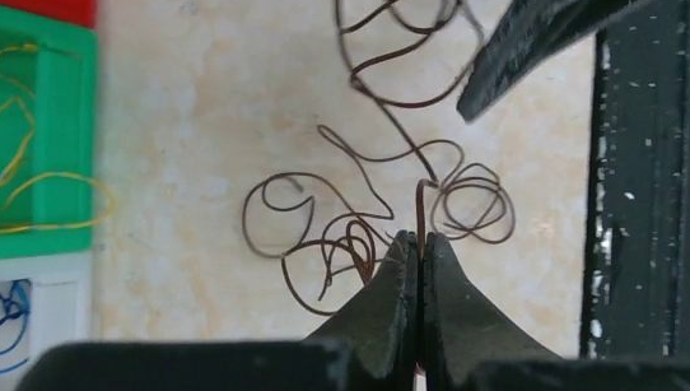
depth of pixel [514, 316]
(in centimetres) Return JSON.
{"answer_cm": 36.2}
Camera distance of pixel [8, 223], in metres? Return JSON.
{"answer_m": 0.331}
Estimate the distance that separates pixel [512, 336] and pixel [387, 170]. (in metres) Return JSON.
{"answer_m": 0.281}
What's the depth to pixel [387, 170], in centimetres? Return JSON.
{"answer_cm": 35.7}
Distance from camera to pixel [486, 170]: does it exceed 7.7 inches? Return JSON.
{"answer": true}
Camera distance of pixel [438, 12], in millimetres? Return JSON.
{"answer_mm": 355}
